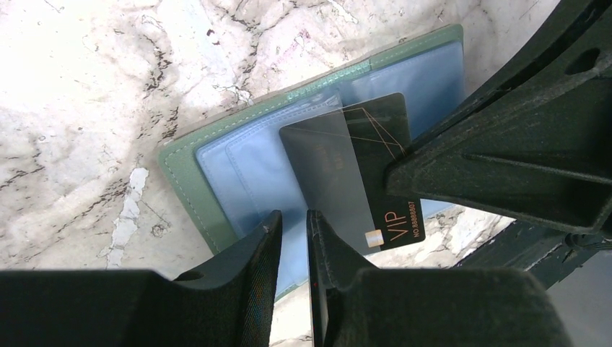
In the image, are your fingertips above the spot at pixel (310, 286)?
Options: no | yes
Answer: yes
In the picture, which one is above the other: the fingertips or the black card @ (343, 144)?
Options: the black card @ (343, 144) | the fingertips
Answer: the black card @ (343, 144)
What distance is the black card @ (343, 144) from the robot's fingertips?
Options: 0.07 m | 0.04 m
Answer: 0.04 m
